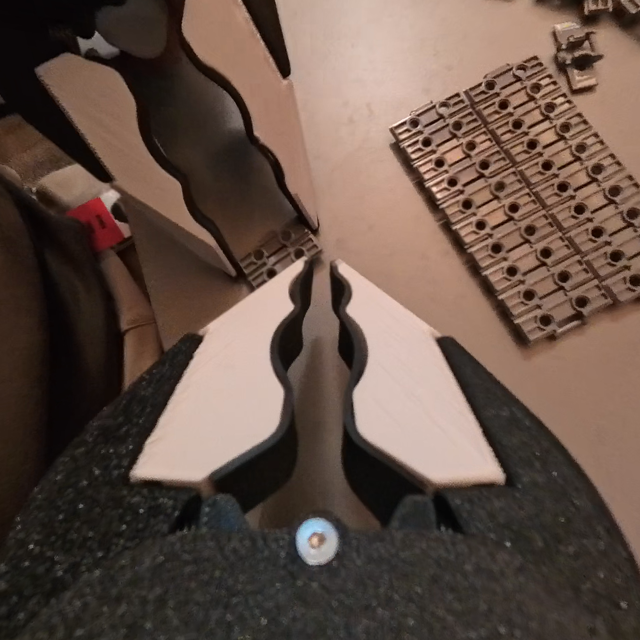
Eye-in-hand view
What's the straight distance from the spot at (531, 110) over to the spot at (581, 216), in cm?
Answer:
5.6
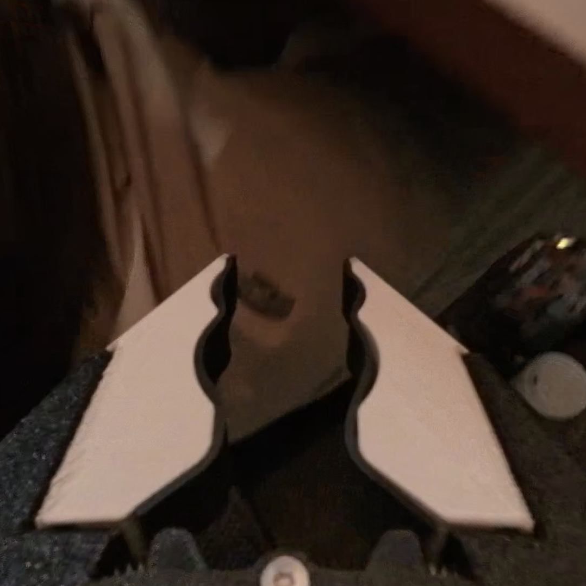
What's the straight distance from the spot at (224, 464) over to the spot at (498, 284), in cm?
Answer:
73.4
